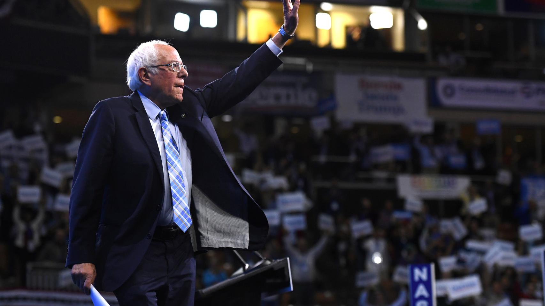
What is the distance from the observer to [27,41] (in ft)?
46.1

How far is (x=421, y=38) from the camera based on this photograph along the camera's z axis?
20.5 m

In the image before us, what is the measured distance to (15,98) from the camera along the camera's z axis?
15.1 meters

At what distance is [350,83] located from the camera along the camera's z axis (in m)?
17.1

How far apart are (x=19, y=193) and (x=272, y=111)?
22.6 feet

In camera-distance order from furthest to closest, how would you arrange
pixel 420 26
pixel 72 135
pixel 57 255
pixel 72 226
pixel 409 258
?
pixel 420 26, pixel 72 135, pixel 409 258, pixel 57 255, pixel 72 226

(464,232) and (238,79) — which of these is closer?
(238,79)

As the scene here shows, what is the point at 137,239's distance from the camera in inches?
115

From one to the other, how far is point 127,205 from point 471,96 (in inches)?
690

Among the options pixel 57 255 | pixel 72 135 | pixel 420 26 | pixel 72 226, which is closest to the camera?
pixel 72 226

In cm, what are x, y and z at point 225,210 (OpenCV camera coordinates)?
(-21, 26, 318)

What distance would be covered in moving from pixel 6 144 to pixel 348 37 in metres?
10.6

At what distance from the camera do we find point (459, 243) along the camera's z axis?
14547mm

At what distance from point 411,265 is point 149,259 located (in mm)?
3341

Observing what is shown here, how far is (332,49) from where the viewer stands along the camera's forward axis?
19.3m

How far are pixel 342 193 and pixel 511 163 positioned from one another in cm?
696

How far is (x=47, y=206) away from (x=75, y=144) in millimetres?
1527

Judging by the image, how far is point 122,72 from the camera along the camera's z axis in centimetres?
1761

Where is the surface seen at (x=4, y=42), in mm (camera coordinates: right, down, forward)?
(-5258, -2169, 13742)

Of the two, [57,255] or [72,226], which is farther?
[57,255]

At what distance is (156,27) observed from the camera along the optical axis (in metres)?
18.4

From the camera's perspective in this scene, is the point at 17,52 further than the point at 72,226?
Yes

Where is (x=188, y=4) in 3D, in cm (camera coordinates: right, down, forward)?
(-225, -401, 1880)
